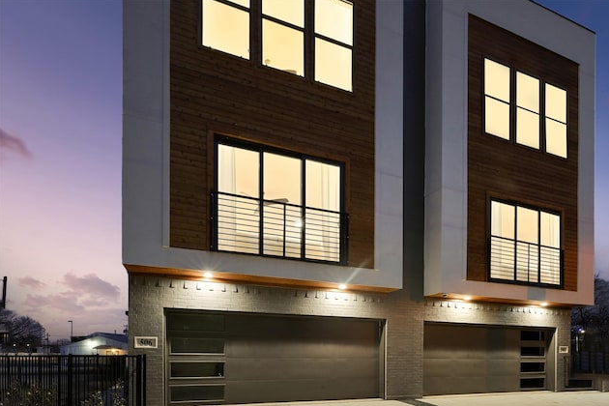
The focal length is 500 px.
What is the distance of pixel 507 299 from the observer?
13068 mm

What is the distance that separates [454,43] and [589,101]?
5.73 meters

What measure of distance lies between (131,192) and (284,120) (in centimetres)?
358

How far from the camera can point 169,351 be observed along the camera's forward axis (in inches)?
391

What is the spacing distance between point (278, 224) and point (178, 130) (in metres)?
2.79

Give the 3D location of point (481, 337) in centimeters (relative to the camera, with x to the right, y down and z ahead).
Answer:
(494, 376, 1380)

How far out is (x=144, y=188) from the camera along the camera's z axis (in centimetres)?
919

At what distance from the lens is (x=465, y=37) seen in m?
13.2

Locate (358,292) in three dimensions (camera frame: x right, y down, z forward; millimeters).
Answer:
(1265, 2110, 11694)

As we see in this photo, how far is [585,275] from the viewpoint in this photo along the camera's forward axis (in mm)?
14776

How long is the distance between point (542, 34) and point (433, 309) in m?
8.87

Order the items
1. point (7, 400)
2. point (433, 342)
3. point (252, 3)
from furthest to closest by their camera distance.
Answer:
1. point (433, 342)
2. point (252, 3)
3. point (7, 400)

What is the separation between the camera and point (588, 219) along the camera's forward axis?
15192 millimetres

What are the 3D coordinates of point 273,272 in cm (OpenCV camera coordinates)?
(-64, 140, 1004)

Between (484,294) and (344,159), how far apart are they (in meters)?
5.11

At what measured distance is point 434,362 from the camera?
42.6 ft

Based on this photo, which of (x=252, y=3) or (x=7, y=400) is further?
(x=252, y=3)

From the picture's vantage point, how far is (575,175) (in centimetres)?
1514

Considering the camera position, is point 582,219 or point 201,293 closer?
point 201,293

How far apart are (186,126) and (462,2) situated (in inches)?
328

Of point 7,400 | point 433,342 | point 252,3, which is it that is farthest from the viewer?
point 433,342

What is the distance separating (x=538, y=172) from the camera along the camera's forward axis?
563 inches

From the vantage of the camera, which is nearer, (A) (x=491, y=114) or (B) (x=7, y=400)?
(B) (x=7, y=400)
